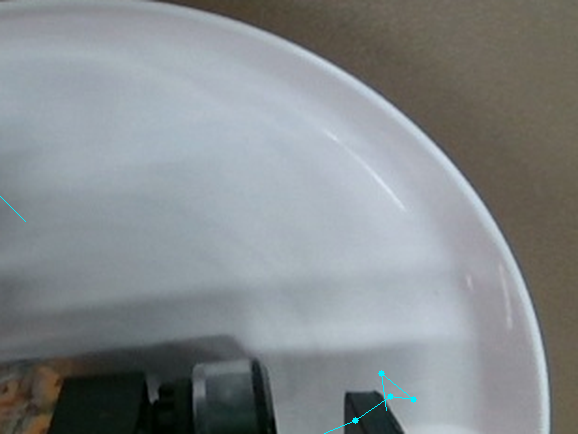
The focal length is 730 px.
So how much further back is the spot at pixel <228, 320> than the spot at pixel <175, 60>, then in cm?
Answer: 2.4
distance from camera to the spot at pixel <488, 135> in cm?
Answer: 15.9
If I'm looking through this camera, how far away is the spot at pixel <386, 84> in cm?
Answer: 15.3
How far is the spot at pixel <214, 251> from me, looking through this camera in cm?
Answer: 15.7
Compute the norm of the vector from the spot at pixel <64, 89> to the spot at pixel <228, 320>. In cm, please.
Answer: 6.2
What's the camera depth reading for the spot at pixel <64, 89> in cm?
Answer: 13.9
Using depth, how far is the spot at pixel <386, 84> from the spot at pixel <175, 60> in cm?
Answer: 4.5
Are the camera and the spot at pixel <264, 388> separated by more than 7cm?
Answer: yes
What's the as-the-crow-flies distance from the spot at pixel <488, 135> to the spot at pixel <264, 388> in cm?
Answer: 7.0
